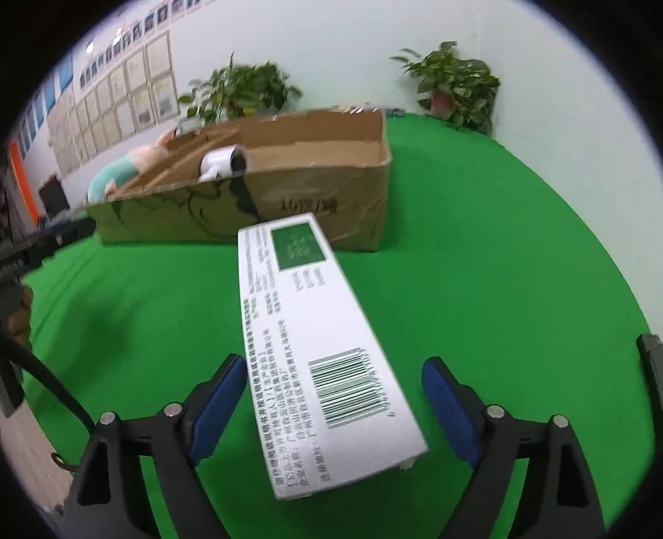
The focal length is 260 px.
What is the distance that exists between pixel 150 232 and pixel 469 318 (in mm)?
320

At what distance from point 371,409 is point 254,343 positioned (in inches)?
2.40

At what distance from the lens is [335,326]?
118 millimetres

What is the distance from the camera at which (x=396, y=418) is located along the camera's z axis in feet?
0.279

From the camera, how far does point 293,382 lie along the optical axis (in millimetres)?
99

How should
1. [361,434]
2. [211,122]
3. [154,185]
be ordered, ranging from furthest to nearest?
1. [211,122]
2. [154,185]
3. [361,434]

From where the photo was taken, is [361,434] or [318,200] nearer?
[361,434]

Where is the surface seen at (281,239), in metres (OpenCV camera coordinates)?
(-0.035, -0.032, 0.170)

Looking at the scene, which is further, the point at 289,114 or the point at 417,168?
the point at 289,114

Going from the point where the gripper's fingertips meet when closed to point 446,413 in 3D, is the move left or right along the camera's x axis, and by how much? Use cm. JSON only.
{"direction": "right", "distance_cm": 4.1}

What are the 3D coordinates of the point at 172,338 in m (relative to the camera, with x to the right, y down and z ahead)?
(-0.119, 0.039, 0.159)

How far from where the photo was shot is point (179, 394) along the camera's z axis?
0.426ft

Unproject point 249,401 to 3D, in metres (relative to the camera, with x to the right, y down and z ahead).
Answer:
(-0.047, 0.065, 0.129)

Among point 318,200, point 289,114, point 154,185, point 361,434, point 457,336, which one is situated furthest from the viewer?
point 289,114

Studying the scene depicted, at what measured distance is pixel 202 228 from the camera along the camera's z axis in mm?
215

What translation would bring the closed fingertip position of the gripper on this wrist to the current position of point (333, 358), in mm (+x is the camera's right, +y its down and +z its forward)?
(-1, -6, -23)

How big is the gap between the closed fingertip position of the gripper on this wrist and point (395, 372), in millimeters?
39

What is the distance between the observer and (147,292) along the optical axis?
194 millimetres

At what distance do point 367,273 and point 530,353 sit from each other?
0.462 ft

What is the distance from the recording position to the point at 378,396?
3.64 inches

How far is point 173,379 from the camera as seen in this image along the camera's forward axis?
0.450 feet

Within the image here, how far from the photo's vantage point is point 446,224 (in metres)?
0.244

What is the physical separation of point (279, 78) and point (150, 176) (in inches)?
42.26

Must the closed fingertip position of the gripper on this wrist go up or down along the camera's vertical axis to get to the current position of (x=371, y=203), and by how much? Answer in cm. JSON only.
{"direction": "up", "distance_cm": 9.6}

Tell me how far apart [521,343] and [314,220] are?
0.179m

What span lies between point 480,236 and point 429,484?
22.9cm

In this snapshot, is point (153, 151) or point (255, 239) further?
point (153, 151)
